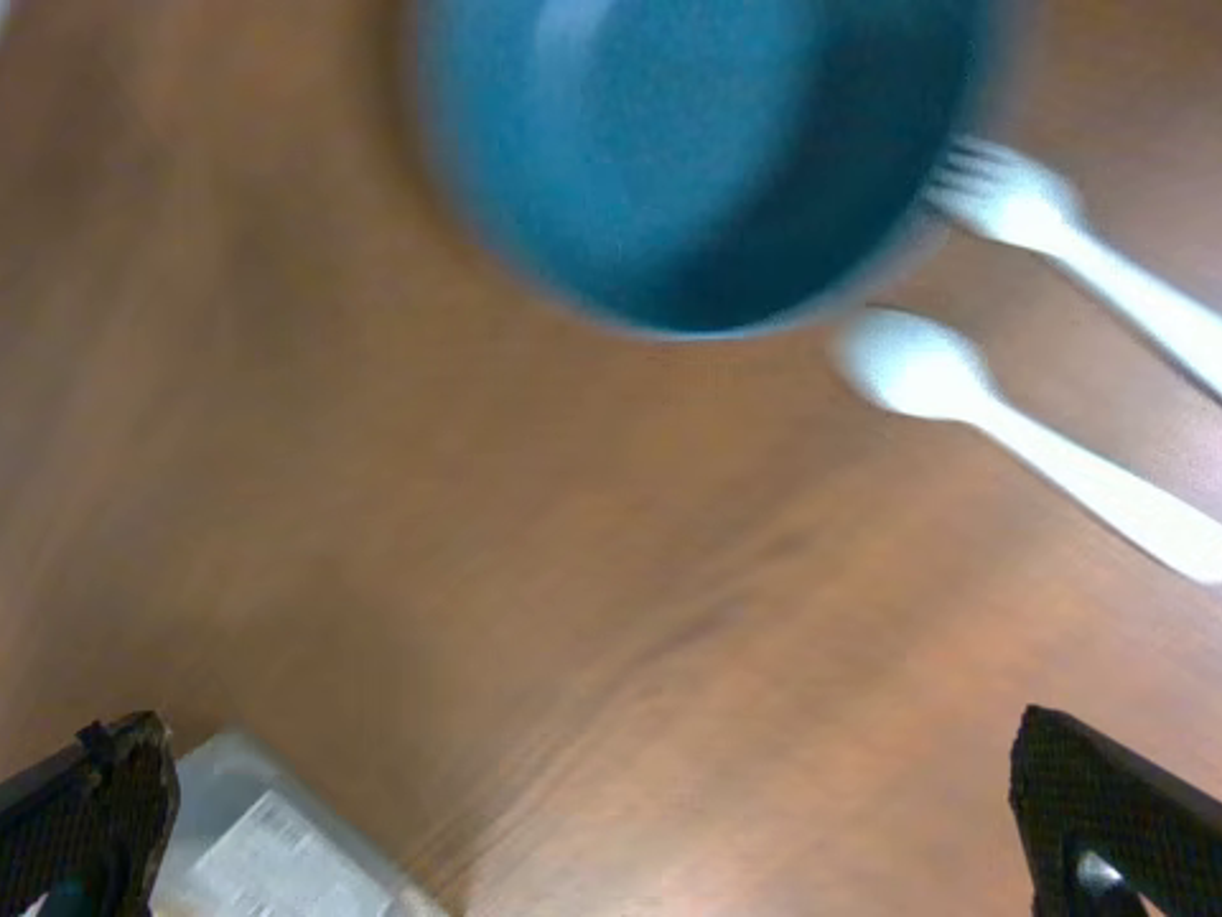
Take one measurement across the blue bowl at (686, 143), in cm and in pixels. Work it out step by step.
True size ≈ 18.4 cm
Opposite edges: (439, 169), (930, 169)
Size in pixels = 930 - 439 = 491 px
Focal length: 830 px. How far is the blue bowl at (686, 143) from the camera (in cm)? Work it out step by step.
Distance = focal length × true size / size in pixels = 830 × 18.4 / 491 = 31.1 cm
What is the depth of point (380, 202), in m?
0.343
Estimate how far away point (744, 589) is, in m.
0.343
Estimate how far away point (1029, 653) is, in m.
0.321
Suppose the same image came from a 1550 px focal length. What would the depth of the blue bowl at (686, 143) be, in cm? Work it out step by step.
Distance = focal length × true size / size in pixels = 1550 × 18.4 / 491 = 58.1 cm
